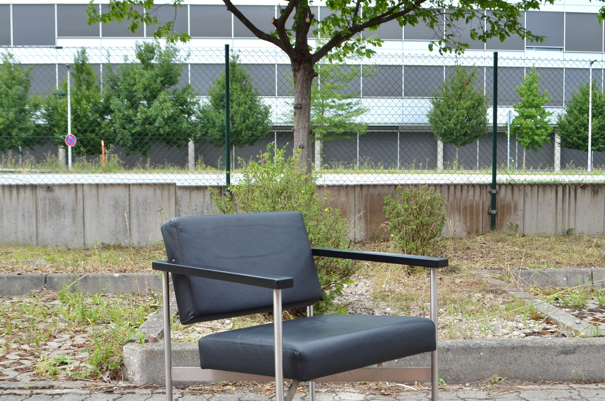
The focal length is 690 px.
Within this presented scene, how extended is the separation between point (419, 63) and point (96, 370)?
18530 mm

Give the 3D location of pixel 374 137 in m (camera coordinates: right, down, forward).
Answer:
(1.45, -1.25, 13.76)

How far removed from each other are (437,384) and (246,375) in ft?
2.76

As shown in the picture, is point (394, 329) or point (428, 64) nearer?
point (394, 329)

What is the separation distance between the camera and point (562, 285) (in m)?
6.47

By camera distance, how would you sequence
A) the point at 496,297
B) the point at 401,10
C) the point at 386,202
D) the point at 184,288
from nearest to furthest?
1. the point at 184,288
2. the point at 496,297
3. the point at 386,202
4. the point at 401,10

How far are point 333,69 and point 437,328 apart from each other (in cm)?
2570

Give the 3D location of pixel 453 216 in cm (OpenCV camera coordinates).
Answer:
(188, 20, 852)

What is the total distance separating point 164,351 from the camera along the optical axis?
365cm

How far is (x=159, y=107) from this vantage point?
1224 centimetres

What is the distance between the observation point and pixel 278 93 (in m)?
22.5

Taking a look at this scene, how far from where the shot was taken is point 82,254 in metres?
7.71

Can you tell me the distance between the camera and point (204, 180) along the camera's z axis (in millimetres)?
8476

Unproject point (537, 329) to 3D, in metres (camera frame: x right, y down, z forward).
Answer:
(1.58, 0.86, 4.60)

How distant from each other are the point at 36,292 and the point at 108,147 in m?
3.24

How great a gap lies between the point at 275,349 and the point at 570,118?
31142mm

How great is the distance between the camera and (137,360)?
3.92m

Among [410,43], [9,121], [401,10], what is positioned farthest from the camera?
[410,43]

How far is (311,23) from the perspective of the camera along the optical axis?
795cm

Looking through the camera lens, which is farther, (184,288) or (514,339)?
(514,339)

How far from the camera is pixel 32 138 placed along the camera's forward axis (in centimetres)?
968

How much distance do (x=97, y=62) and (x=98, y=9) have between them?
143 inches

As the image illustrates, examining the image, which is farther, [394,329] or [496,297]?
[496,297]
